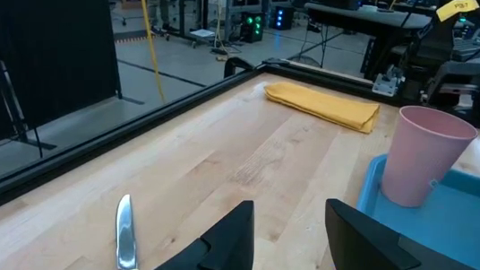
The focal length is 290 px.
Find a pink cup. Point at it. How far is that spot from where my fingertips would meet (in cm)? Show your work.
Where the fingertips would meet: at (287, 208), depth ≈ 11.0 cm
Pink cup: at (424, 155), depth ≈ 32.1 cm
Forward = object depth − fingertip depth = 32.1 − 11.0 = 21.1 cm
Right of the fingertips ≈ 17.2 cm
Down from the fingertips ≈ -2.2 cm
Total distance = √(forward² + right² + down²) = √(21.1² + 17.2² + (-2.2)²) = 27.3 cm
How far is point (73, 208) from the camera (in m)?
0.30
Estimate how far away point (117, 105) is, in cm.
266.2
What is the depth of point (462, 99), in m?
0.32
